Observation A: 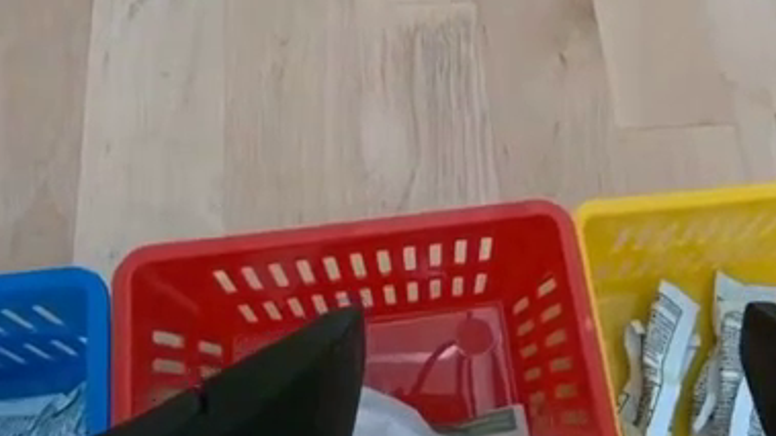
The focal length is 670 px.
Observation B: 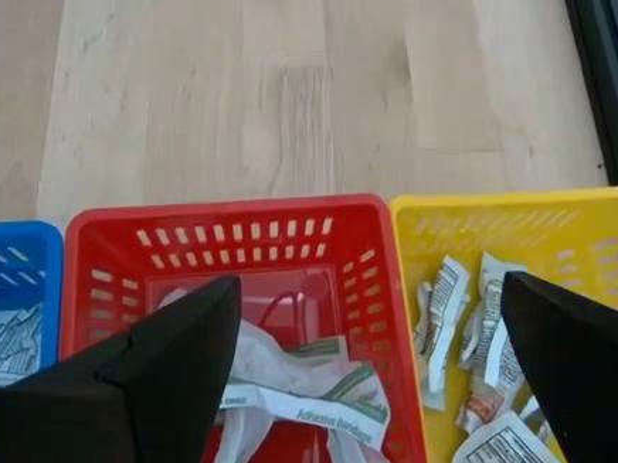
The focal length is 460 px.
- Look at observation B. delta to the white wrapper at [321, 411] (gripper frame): Left 1.2 cm, down 6.2 cm and forward 2.7 cm.
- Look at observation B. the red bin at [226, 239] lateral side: Left.
